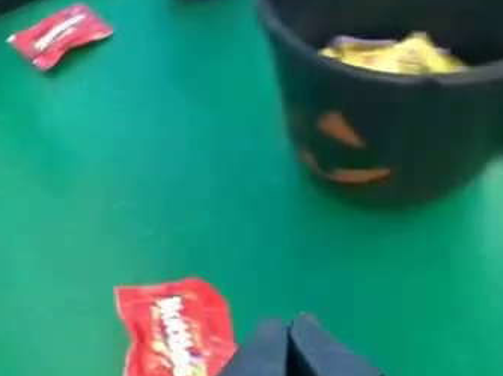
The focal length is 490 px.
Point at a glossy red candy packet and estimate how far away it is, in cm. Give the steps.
Position in the image: (74, 27)
Opposite edges: (24, 55), (99, 16)
Size in the image = sqrt((99 - 24)^2 + (55 - 16)^2) = 85 px
Actual size: about 8.6 cm
Distance = focal length * actual size / size in the image = 490 * 8.6 / 85 = 49.6 cm
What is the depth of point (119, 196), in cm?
38.7
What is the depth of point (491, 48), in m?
0.34
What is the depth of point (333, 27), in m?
0.36
